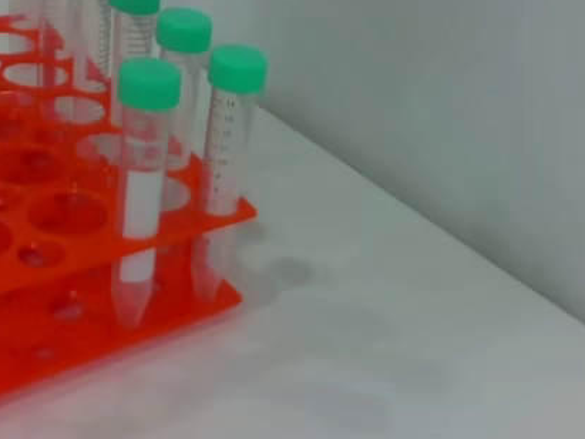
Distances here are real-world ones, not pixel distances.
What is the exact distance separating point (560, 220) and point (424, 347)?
9.6 centimetres

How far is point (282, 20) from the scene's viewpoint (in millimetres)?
514

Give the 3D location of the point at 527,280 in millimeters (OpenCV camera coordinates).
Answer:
(121, 31, 443)

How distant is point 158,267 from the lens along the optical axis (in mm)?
364

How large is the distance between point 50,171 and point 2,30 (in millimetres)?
124

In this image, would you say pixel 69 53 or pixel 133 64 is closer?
pixel 133 64

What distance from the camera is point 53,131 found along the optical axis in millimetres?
384

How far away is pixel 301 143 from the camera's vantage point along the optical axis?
517 mm

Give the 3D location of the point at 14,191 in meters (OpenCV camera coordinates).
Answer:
(-0.105, -0.011, 0.331)

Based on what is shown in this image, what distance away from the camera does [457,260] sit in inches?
17.46

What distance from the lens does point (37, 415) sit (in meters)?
0.318

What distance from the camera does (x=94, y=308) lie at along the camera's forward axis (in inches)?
13.69

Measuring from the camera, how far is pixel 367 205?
0.472 m

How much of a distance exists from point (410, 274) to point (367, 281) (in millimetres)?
24

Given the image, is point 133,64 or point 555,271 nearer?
point 133,64

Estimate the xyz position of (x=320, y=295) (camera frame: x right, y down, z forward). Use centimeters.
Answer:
(1.3, 3.5, 40.1)

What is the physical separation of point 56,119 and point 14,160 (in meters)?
0.048

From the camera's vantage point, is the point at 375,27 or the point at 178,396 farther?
the point at 375,27

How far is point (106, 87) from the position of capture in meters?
0.399

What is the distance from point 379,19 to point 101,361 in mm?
232

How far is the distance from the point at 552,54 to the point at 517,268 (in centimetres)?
11.6
